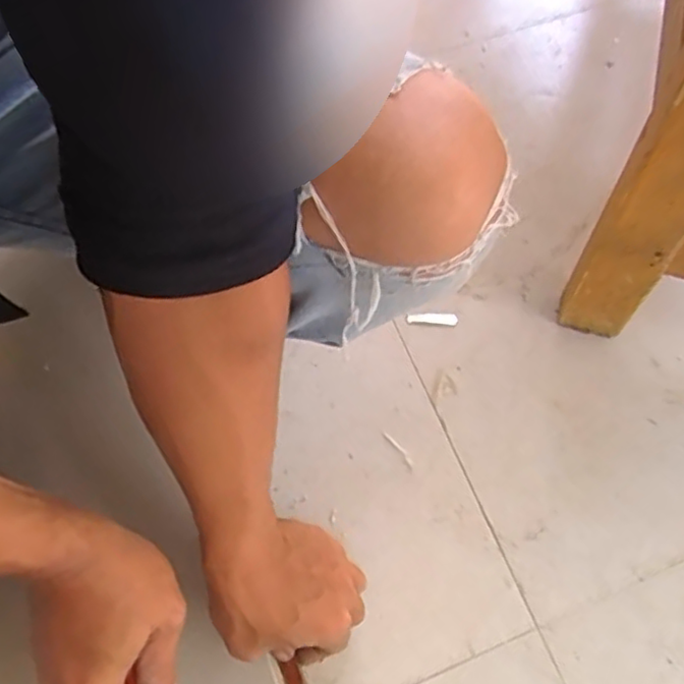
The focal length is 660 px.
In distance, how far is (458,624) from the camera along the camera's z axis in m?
0.497

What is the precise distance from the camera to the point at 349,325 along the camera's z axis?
0.338 meters

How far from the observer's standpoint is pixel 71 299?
59.0cm

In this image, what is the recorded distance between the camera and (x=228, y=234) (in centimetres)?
25.2

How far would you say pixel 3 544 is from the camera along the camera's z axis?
331 mm

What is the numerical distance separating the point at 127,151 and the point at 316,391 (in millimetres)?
379

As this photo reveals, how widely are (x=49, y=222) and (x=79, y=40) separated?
193mm

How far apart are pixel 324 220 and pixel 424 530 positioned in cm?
32.5

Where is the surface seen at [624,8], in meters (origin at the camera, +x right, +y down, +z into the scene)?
(0.385, -0.452, 0.877)

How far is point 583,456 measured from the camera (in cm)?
55.3

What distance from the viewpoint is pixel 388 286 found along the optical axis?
31.1cm

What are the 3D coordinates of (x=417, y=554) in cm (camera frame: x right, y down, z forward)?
(6.2, 17.1, 52.3)

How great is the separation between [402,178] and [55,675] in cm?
32.4

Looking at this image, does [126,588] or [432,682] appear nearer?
[126,588]

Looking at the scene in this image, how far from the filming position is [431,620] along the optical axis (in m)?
0.501

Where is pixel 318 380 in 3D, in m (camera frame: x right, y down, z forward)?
(-0.020, 0.035, 0.593)

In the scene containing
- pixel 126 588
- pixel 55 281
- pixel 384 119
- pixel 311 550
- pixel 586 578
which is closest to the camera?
pixel 384 119

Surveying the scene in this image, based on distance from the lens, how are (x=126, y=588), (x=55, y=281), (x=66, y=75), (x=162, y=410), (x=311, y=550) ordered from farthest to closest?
(x=55, y=281), (x=311, y=550), (x=126, y=588), (x=162, y=410), (x=66, y=75)

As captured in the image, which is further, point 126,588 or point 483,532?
point 483,532

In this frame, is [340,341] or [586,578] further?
[586,578]

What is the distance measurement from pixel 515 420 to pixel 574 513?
0.092m

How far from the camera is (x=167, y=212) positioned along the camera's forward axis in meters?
0.240

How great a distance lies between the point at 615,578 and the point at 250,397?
0.356m
